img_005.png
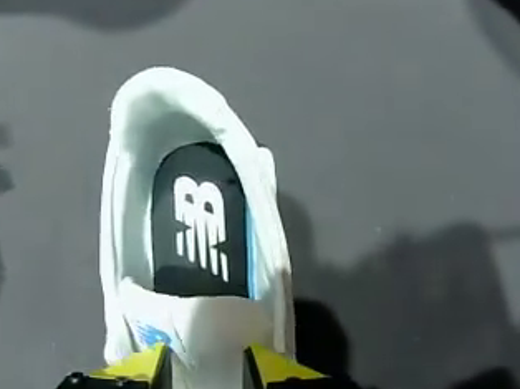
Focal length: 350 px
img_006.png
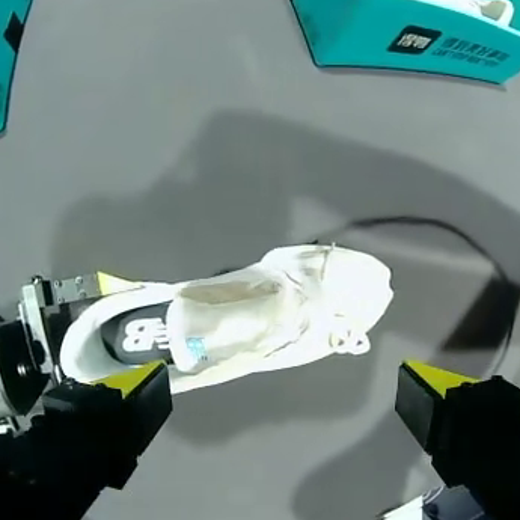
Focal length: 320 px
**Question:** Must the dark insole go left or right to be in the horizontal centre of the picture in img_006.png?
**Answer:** right

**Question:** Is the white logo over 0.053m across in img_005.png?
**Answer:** No.

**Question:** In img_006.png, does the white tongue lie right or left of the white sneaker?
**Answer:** left

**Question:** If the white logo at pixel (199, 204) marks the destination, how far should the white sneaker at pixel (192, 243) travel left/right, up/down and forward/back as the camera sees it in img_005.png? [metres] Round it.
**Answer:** right 0.00, up 0.02 and forward 0.00

